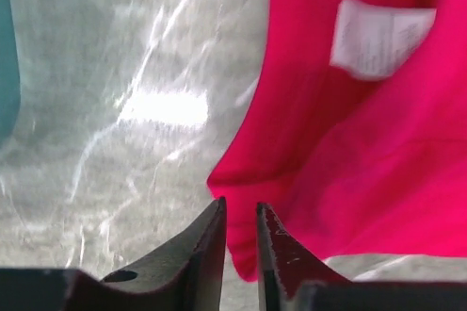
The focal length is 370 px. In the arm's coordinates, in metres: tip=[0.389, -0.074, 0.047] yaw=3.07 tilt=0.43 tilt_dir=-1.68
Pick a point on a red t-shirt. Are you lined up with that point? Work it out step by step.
Red t-shirt: pixel (431, 158)
Going straight down, the gripper lands at: (242, 173)
Gap right in the picture ≈ 0.086 m
Gap up in the picture ≈ 0.010 m
Picture right, in the arm's axes = (cos(yaw), sin(yaw)) = (cos(3.07), sin(3.07)) = (-0.997, 0.072)
Picture up, in the arm's axes = (-sin(yaw), cos(yaw)) = (-0.072, -0.997)
Move = gap right × picture right + gap up × picture up = 0.086 × (-0.997, 0.072) + 0.010 × (-0.072, -0.997) = (-0.086, -0.004) m
Goal = tip + move = (0.389, -0.074) + (-0.086, -0.004) = (0.303, -0.078) m
Distance to move = √((-0.086)² + (-0.004)²) = 0.086 m
Lined up (within 0.02 m)? 0.086 ≥ 0.02, so no
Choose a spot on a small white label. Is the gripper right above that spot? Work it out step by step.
Small white label: pixel (377, 38)
Going straight down, the gripper lands at: (242, 173)
Gap right in the picture ≈ 0.056 m
Gap up in the picture ≈ 0.062 m
Picture right, in the arm's axes = (cos(yaw), sin(yaw)) = (cos(3.07), sin(3.07)) = (-0.997, 0.072)
Picture up, in the arm's axes = (-sin(yaw), cos(yaw)) = (-0.072, -0.997)
Move = gap right × picture right + gap up × picture up = 0.056 × (-0.997, 0.072) + 0.062 × (-0.072, -0.997) = (-0.060, -0.058) m
Goal = tip + move = (0.389, -0.074) + (-0.060, -0.058) = (0.329, -0.132) m
Distance to move = √((-0.060)² + (-0.058)²) = 0.083 m
Lined up (within 0.02 m)? 0.083 ≥ 0.02, so no
